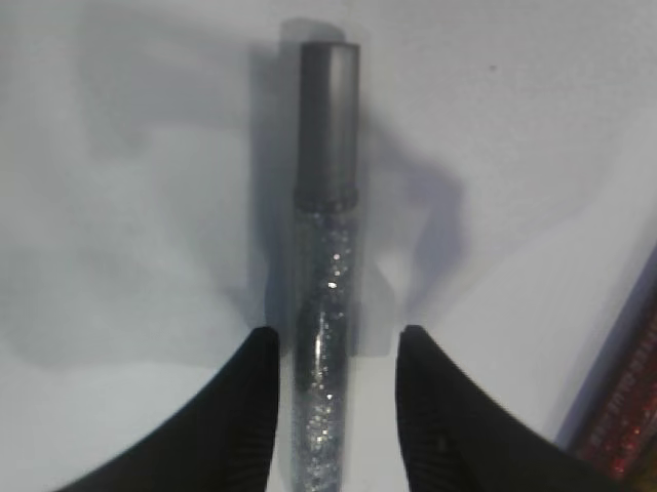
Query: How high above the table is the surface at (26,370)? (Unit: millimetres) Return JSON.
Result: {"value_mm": 0}
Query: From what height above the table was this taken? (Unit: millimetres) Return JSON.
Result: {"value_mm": 108}
